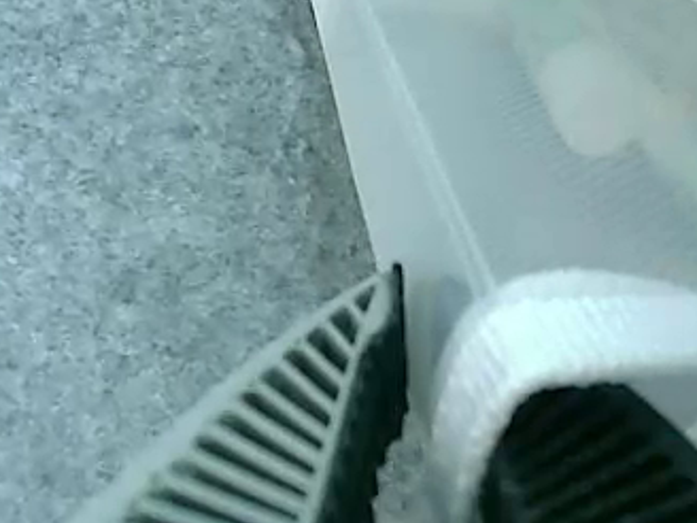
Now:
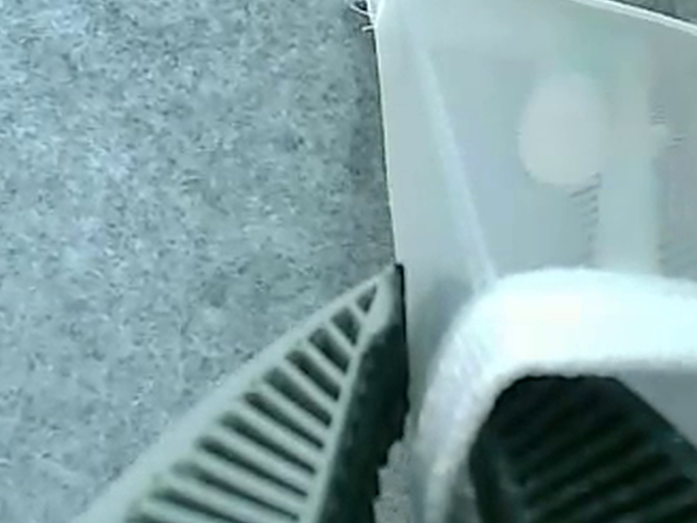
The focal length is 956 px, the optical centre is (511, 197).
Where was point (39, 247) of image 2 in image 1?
out of view
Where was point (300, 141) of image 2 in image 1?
[196, 128]
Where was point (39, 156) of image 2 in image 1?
out of view
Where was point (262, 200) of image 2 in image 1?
[163, 192]
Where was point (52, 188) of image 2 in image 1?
out of view
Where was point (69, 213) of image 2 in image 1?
out of view
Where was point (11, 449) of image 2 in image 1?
out of view
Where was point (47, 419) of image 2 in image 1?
out of view
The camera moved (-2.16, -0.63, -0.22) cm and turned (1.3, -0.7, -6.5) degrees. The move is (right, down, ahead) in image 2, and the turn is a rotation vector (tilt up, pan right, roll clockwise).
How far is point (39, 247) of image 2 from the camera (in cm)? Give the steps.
Same point in image 1: out of view, so can't triangulate
Depth ≈ 24.4 cm
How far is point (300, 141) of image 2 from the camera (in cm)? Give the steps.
Same point in image 1: (196, 128)
Lens distortion: small
Without the rotation = (196, 128) rotated by (-1.3, 0.7, 6.5) degrees = (218, 116)
Disparity in x = 218 - 300 = -82 px
Pixels from centre = 218 - 511 = -293 px
Depth = (focal length · move right - pixels from centre · move ahead) / disparity = (956 · (-2.16) - (-293) · (-0.22)) / (-82) = (-2064.96 - 64.46) / (-82) = -2129.42 / (-82) = 26.0 cm
